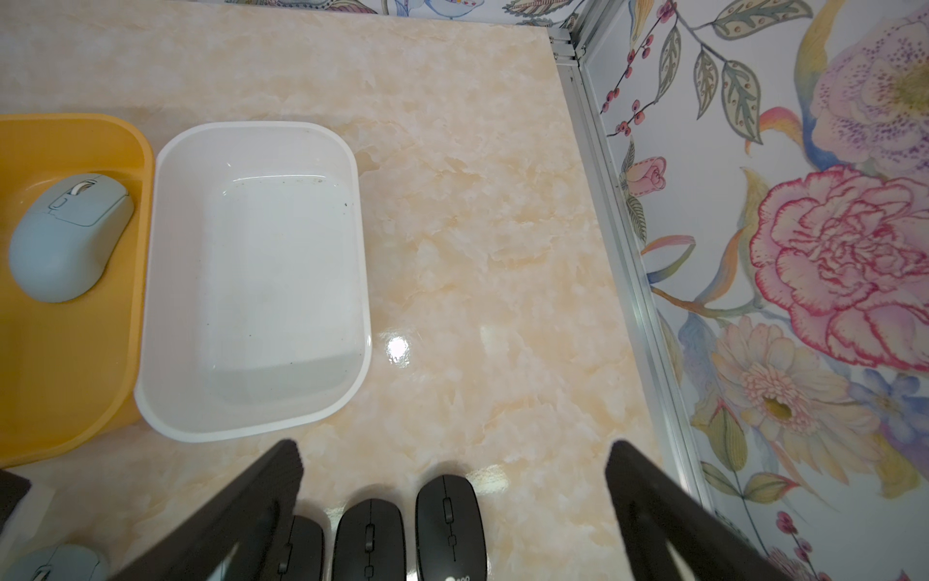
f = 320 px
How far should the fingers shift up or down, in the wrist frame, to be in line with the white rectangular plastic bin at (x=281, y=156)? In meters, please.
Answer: up by 0.045
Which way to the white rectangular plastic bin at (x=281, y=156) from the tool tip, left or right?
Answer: left
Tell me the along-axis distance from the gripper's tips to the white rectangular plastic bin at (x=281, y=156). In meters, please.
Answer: 0.281
